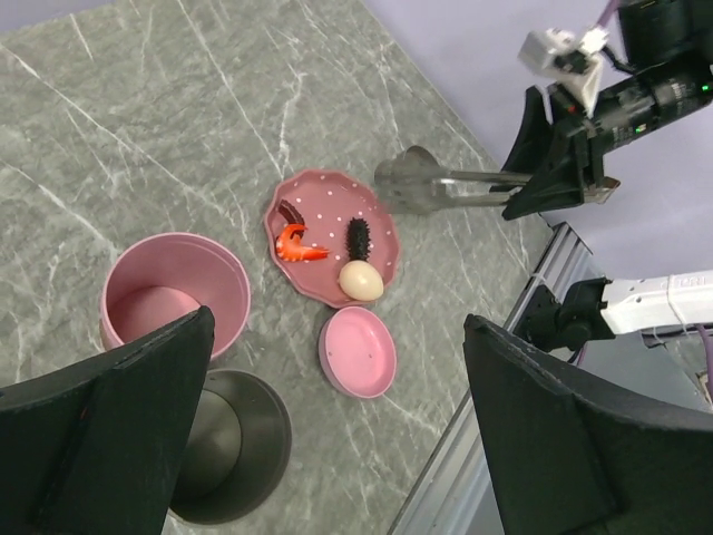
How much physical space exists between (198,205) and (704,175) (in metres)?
0.787

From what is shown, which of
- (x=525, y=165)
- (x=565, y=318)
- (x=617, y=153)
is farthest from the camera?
(x=617, y=153)

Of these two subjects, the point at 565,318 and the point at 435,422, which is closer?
the point at 435,422

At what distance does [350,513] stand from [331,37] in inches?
27.96

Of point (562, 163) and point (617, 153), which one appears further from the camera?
point (617, 153)

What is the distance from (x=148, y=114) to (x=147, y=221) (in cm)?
14.2

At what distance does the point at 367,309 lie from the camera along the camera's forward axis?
558 mm

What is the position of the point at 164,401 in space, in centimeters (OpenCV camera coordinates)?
(-5.0, 3.4, 11.3)

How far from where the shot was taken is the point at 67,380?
0.282 ft

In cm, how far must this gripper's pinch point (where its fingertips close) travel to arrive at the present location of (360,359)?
41.2

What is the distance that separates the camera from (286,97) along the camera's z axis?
2.101 feet

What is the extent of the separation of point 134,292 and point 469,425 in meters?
0.462

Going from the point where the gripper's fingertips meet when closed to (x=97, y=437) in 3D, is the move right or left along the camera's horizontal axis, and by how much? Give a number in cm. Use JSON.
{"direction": "left", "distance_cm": 4.4}

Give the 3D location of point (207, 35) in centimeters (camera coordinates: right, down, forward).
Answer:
(-20.7, -33.0, 60.7)

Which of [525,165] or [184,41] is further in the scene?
[184,41]

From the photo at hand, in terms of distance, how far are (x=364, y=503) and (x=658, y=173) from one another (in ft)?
2.353

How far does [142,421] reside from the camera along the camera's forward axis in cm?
10.1

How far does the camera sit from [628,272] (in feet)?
2.906

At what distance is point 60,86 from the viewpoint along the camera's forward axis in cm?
48.4

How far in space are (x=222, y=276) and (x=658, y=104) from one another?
41.8 centimetres

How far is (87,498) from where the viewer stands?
0.081m

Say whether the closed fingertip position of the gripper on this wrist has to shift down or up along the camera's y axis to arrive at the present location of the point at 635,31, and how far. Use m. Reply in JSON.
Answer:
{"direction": "up", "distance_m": 0.222}

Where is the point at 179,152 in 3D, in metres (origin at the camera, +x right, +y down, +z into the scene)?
(-0.213, -0.144, 0.528)

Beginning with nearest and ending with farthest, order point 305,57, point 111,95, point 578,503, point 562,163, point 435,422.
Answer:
point 578,503 < point 562,163 < point 111,95 < point 435,422 < point 305,57

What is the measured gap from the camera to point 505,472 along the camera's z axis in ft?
0.351

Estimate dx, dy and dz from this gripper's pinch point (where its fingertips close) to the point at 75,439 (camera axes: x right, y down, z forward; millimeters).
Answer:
(-45, 13, -71)

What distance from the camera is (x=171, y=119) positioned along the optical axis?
0.537 metres
